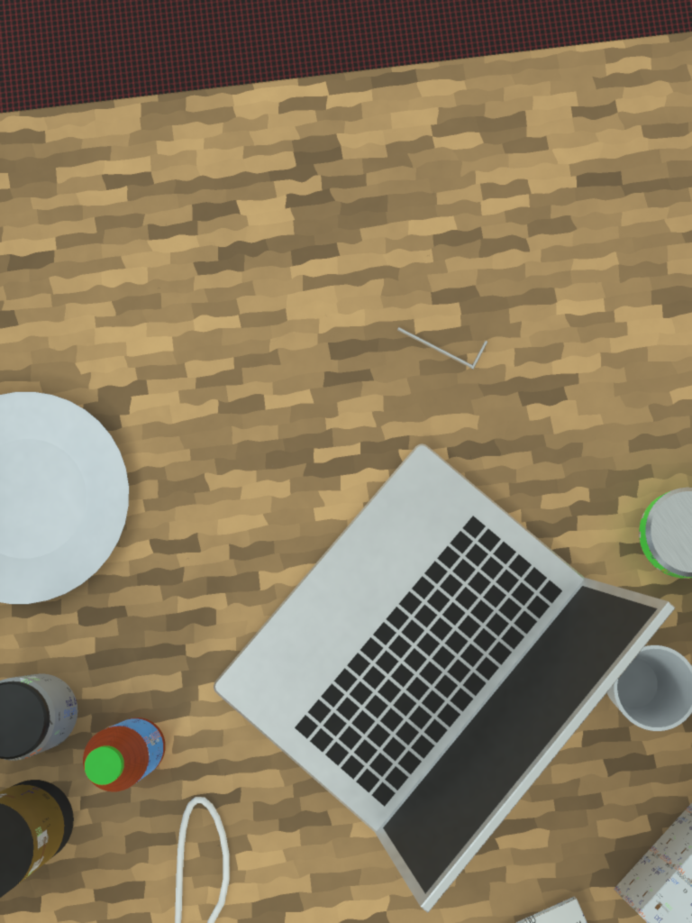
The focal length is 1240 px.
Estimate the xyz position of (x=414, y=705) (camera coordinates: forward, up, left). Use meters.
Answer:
(1.163, -0.230, -0.065)

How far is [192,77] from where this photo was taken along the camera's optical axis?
2068 mm

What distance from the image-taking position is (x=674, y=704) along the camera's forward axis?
112.1cm

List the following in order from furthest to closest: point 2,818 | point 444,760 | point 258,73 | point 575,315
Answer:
point 258,73
point 575,315
point 444,760
point 2,818

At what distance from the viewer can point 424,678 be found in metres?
1.167

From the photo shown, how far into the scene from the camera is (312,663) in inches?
46.04

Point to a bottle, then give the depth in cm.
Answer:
[123, 753], 102.9 cm

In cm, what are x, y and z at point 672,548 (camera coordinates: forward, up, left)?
(116.1, -8.2, -30.7)

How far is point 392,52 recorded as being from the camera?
81.63 inches

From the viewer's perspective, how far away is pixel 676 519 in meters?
1.165

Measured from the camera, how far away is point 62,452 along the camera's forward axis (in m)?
1.205

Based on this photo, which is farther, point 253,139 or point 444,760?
point 253,139

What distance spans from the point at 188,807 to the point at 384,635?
243 millimetres

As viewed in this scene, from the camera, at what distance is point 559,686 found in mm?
1046

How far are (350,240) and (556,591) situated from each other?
0.402 m

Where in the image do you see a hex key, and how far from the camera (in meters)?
[444, 351], 1.219 meters

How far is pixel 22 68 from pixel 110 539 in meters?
1.196

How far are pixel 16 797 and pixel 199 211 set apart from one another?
1.919 feet

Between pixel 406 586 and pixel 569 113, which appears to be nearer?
pixel 406 586
